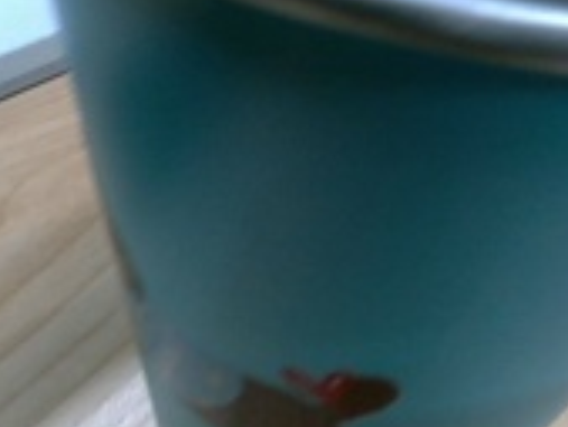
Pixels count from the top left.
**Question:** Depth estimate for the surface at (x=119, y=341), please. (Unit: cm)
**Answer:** 15.3 centimetres.

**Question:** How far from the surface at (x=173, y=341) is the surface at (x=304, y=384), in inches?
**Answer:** 0.6 inches.

